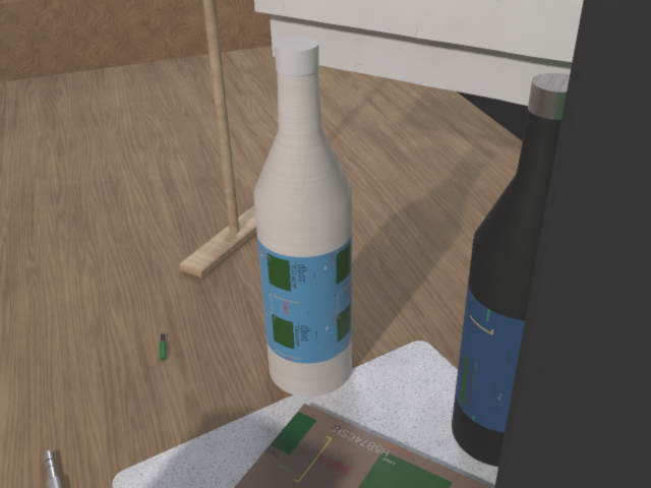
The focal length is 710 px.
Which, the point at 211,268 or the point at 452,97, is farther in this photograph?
the point at 452,97

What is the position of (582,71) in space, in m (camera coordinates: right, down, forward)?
(0.086, -0.058, 0.237)

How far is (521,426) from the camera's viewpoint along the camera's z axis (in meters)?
0.34

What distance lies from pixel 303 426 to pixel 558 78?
0.33m

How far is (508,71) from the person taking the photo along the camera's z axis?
56.9cm

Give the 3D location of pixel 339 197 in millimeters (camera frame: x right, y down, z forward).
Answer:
(10, -34, 525)

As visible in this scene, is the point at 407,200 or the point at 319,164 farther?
the point at 407,200

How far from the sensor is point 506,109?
2.73 m

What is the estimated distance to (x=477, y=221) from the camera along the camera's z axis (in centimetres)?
85.0

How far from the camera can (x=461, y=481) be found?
53.4 cm

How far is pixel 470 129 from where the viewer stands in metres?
1.06

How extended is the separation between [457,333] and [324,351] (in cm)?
15.7

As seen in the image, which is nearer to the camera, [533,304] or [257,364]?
[533,304]

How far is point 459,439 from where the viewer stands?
0.57 meters

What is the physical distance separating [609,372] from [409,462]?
26.1 cm

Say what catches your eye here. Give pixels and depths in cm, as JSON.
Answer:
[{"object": "bottle", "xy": [304, 236], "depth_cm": 52.5}, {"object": "plug", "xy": [51, 472], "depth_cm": 55.0}]

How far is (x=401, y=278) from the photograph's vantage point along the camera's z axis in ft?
2.49

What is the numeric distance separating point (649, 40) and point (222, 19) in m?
1.19
